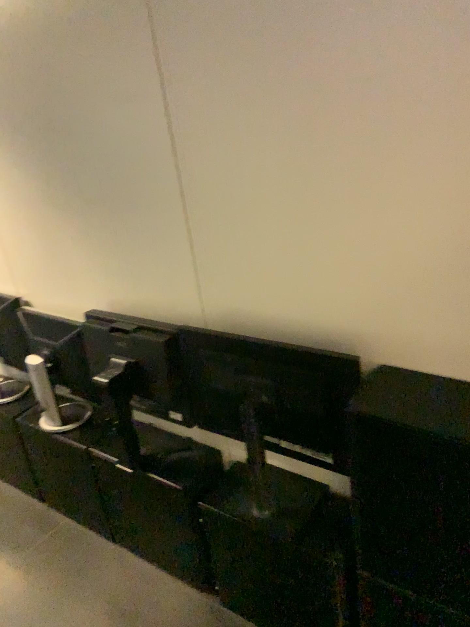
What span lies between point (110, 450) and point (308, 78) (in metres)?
1.36

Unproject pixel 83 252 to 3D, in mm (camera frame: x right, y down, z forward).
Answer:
(-524, -189, 1813)

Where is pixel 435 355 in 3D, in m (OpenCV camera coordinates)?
(0.45, 0.11, 1.17)

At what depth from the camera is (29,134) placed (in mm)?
1729

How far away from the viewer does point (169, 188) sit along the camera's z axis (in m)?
1.45

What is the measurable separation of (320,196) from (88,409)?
4.64 feet

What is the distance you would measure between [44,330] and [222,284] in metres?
0.89

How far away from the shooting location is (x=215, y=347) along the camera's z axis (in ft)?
4.74

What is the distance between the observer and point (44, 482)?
92.0 inches

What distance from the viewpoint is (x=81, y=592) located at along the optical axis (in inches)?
73.5

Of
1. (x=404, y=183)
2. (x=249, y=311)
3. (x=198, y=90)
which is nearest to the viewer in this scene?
(x=404, y=183)

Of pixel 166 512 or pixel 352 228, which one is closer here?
pixel 352 228

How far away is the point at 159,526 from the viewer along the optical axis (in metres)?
1.85

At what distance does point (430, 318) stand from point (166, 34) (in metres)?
0.92

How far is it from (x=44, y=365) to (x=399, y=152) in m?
1.52

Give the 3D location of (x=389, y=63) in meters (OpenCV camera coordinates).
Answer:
(0.30, -0.46, 0.99)

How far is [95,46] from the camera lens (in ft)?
4.63

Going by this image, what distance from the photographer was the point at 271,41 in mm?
1112

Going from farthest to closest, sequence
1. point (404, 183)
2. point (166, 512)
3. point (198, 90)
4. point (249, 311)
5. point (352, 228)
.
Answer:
point (166, 512)
point (249, 311)
point (198, 90)
point (352, 228)
point (404, 183)

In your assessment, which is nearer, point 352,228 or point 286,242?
point 352,228

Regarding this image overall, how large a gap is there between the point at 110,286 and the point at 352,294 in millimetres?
904

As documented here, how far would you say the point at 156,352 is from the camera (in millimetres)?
1587

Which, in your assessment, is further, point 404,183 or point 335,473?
point 335,473
